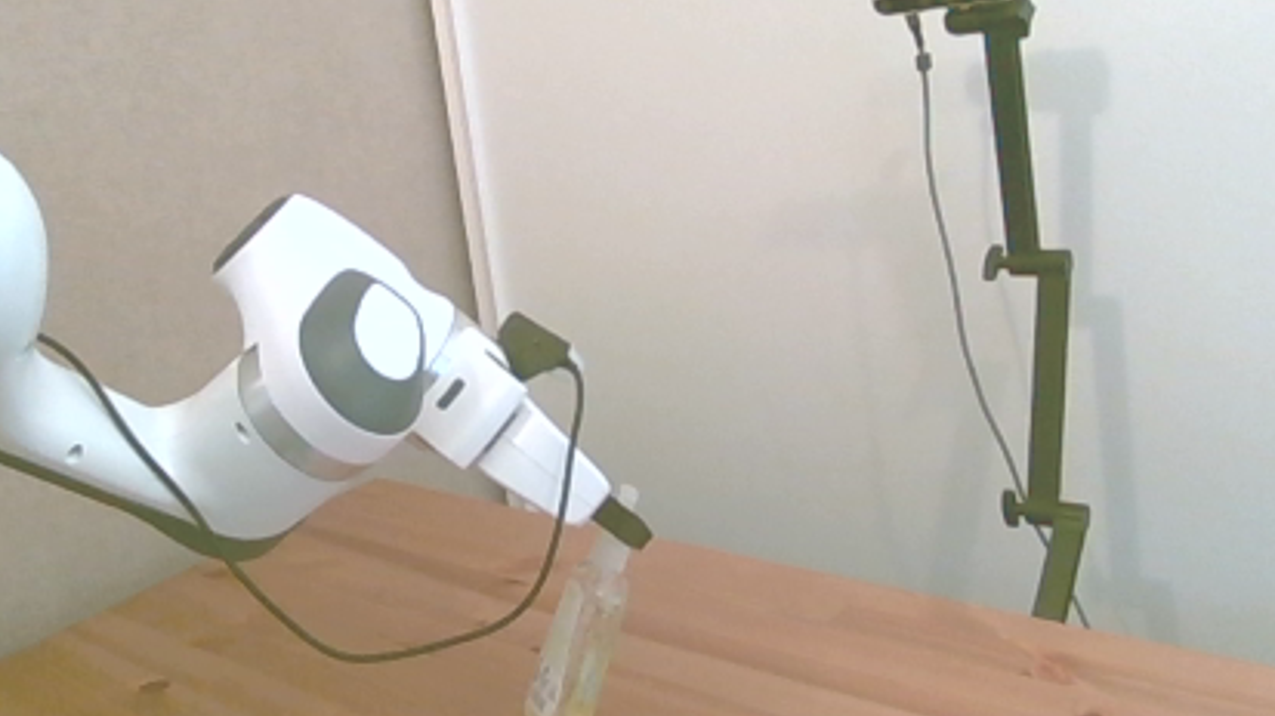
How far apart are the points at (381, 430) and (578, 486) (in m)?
0.138
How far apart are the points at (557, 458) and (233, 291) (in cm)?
21.2
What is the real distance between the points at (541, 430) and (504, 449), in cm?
2.5
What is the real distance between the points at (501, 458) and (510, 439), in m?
0.012
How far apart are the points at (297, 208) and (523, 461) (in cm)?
20.0
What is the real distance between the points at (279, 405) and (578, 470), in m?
0.187
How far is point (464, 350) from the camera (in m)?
0.753
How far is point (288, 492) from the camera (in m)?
0.670
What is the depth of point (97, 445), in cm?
63.0
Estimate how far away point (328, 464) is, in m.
0.662
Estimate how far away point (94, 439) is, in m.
0.630
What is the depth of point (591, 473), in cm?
73.5
